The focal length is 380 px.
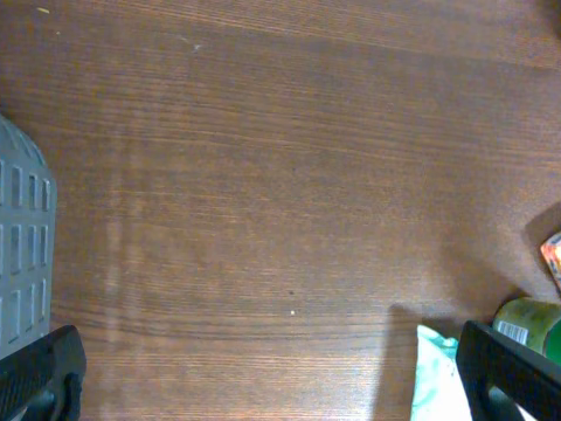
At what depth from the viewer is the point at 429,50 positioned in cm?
36.0

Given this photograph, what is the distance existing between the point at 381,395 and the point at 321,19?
0.34 m

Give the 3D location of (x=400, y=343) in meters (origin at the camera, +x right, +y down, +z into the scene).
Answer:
(0.107, 0.119, 0.340)

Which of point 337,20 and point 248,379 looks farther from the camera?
point 337,20

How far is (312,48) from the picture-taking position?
13.49 inches

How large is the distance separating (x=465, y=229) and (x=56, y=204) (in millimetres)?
358

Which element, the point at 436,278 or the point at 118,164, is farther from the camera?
the point at 436,278

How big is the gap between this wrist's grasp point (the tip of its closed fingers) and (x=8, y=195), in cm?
19.9

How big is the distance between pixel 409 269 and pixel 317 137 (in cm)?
14.5

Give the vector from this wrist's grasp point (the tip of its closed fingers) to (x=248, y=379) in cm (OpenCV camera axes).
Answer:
(-2.4, 10.8, 22.3)

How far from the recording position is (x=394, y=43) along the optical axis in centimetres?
35.5

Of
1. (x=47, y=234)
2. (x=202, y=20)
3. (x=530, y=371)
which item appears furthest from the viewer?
(x=202, y=20)

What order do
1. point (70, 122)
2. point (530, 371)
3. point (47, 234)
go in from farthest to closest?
point (70, 122) > point (47, 234) > point (530, 371)

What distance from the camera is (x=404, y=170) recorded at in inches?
13.77

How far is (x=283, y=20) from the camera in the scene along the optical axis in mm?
340

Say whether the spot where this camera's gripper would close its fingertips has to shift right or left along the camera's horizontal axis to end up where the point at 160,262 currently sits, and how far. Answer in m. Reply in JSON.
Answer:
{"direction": "left", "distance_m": 0.096}

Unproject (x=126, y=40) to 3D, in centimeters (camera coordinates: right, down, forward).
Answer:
(-13.1, -14.5, 31.8)

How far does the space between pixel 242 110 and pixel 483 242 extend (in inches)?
9.98

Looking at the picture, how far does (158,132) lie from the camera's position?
0.32 metres

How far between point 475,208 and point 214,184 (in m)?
0.24

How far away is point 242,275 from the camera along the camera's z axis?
0.32 meters

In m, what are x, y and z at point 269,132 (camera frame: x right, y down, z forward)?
(-0.010, -0.068, 0.333)

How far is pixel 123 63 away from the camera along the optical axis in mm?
317

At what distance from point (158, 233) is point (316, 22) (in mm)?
234

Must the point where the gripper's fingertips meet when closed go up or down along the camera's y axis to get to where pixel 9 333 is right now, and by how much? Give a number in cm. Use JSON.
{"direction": "down", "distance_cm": 3.9}

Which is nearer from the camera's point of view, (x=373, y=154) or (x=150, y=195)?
(x=150, y=195)

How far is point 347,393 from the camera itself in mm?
330
